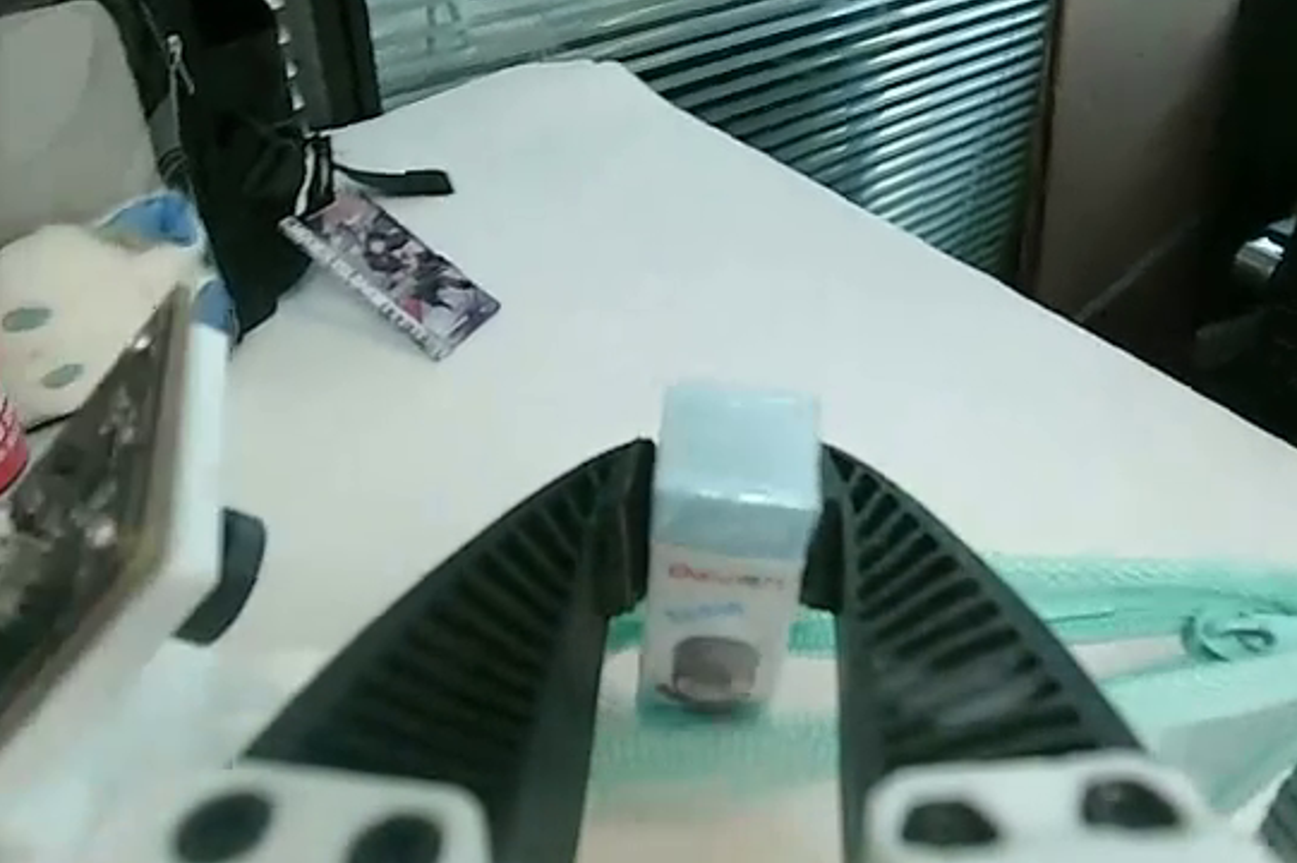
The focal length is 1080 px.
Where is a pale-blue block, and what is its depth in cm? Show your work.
Position in the image: (734, 437)
Edge pixels: (651, 540), (804, 556)
Size in pixels = √((804 - 651)² + (556 - 540)²) = 154 px
True size ≈ 1.8 cm
Depth = focal length × true size / size in pixels = 1080 × 1.8 / 154 = 12.6 cm
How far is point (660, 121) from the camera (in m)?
0.705
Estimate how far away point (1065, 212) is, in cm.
126.8
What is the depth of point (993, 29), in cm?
117.4
